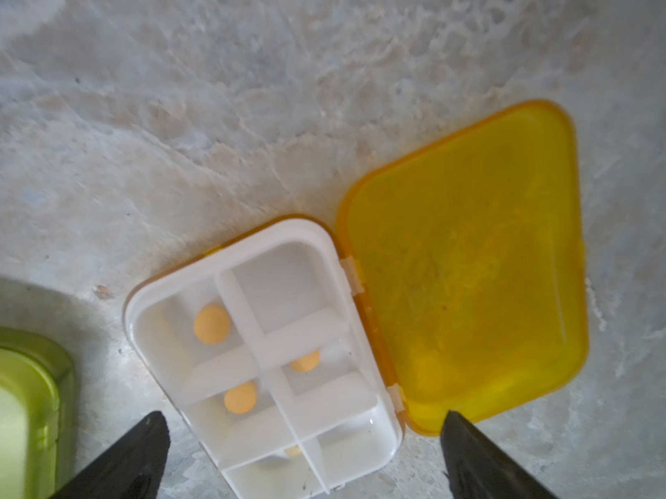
pixel (x=68, y=385) z distance from camera (centimeters):
8.4
the open orange-lidded pillbox @ (x=256, y=359) z distance from camera (centimeters):
10.3
pixel (x=168, y=383) z distance from camera (centimeters):
9.8
pixel (x=355, y=88) z distance from camera (centimeters):
9.0
pixel (x=116, y=471) z distance from camera (centimeters):
6.0
pixel (x=49, y=135) z distance from camera (centimeters):
7.4
